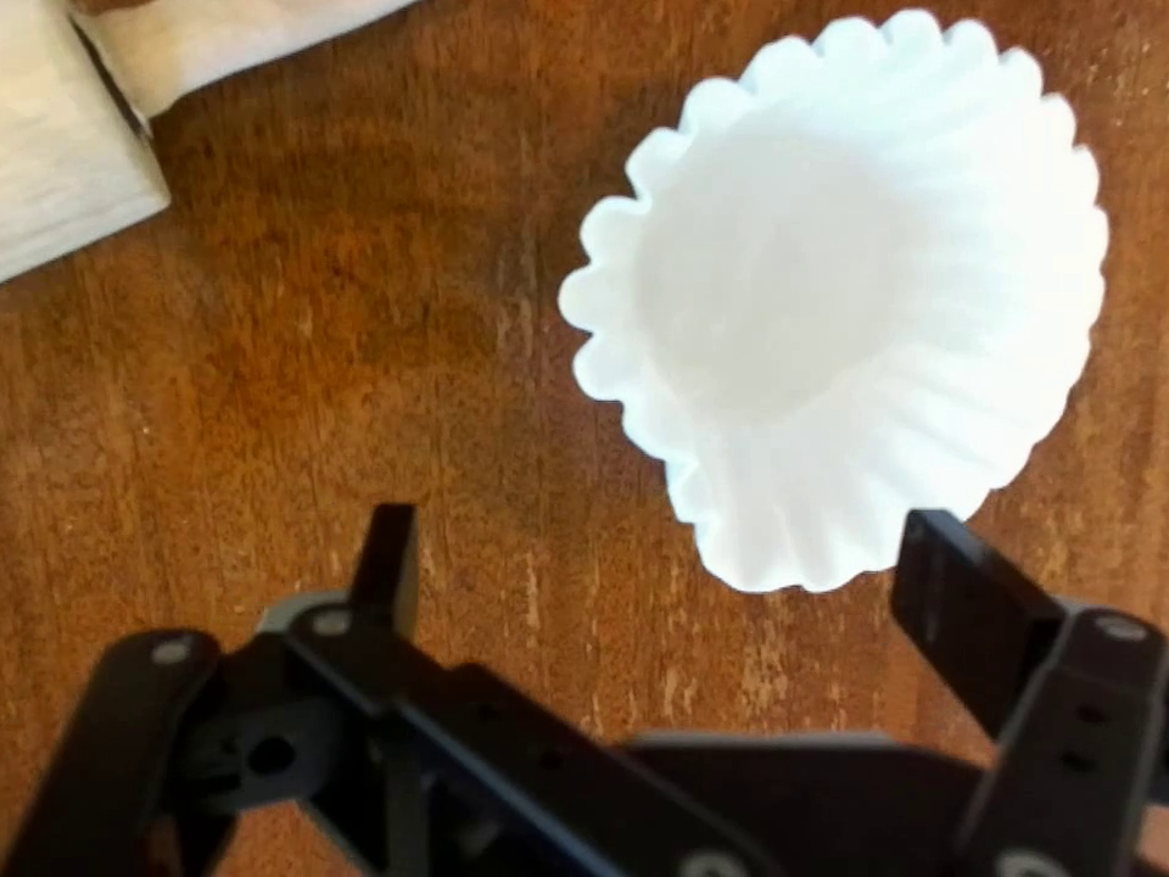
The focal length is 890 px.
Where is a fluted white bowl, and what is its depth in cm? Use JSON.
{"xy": [833, 296], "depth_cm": 26.3}
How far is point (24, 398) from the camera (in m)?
0.23
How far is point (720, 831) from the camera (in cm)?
7.3
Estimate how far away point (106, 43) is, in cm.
17.7
